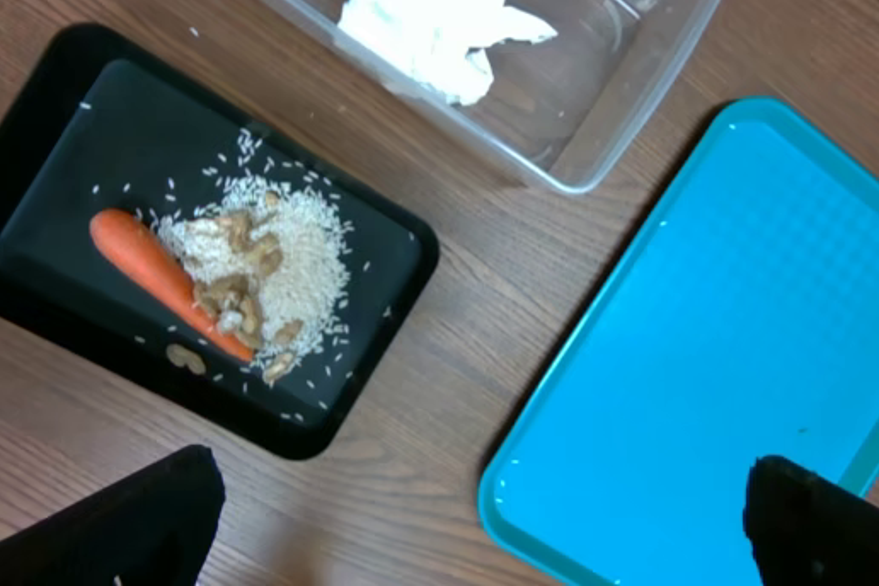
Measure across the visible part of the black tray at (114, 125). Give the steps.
Physical size ≈ 19.9 cm
Edges: (111, 369), (260, 122)
Size in the image = √((260 - 111)² + (369 - 122)²) = 288 px
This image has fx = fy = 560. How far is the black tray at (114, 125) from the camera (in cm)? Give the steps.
Depth = focal length × physical size / size in the image = 560 × 19.9 / 288 = 38.7 cm
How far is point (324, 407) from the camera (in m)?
0.41
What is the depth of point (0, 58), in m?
0.36
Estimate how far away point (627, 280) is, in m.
0.44
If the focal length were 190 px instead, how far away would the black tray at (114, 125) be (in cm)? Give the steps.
Depth = focal length × physical size / size in the image = 190 × 19.9 / 288 = 13.1 cm
